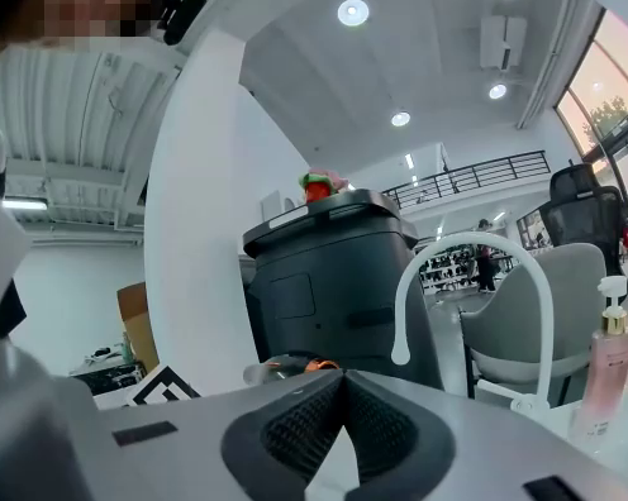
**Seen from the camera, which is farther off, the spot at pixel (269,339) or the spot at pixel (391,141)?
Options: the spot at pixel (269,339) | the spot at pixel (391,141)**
the spot at pixel (391,141)

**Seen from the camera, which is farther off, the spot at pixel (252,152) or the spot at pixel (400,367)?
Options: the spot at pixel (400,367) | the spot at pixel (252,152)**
the spot at pixel (252,152)

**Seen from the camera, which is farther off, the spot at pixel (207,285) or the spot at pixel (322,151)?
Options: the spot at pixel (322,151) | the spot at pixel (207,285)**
the spot at pixel (322,151)

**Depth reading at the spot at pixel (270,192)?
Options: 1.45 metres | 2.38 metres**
2.38 metres

